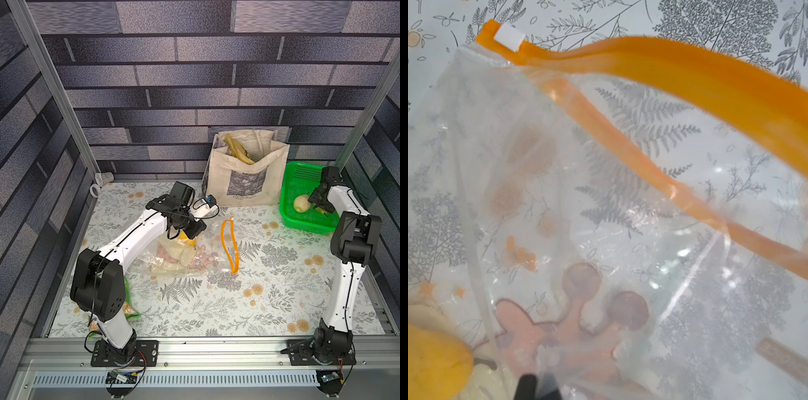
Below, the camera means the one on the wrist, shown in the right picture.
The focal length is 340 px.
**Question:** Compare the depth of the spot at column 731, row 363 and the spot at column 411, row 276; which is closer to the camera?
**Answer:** spot at column 411, row 276

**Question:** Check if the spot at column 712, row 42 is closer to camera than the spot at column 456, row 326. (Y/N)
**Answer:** N

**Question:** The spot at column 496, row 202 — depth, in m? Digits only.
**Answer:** 0.243

